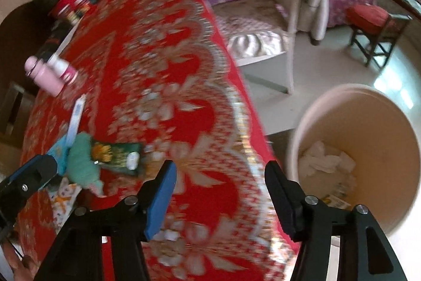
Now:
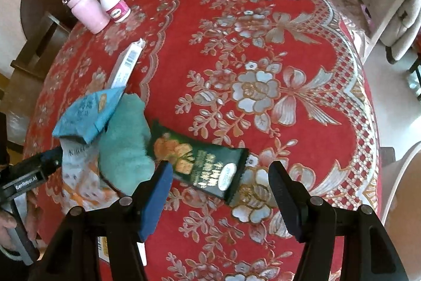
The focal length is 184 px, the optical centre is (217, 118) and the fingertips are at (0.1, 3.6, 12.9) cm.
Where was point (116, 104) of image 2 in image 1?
[73, 141]
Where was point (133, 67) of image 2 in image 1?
[81, 115]
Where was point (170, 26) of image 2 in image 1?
[102, 79]
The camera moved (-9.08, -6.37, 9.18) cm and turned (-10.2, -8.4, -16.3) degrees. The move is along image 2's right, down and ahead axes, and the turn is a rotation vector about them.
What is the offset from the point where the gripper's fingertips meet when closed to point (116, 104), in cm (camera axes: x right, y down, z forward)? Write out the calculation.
Same point in image 1: (73, 141)
Lens distortion: too large to triangulate
Depth by eye ≈ 18.6 cm
Right of the camera ≈ -11.6 cm
Down from the camera ≈ -1.6 cm
Offset = (right, down, depth) - fingertips = (-11.6, -1.6, 18.6) - (0.1, 3.6, 12.9) = (-11.7, -5.2, 5.7) cm
Would the fingertips close on that exact spot? no
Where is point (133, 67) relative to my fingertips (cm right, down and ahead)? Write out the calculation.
Same point in image 1: (81, 115)
Lens distortion: too large to triangulate
Depth by eye ≈ 25.5 cm
Right of the camera ≈ -13.0 cm
Down from the camera ≈ -7.8 cm
Offset = (right, down, depth) - fingertips = (-13.0, -7.8, 25.5) - (0.1, 3.6, 12.9) = (-13.1, -11.4, 12.6) cm
Would the fingertips close on that exact spot? no
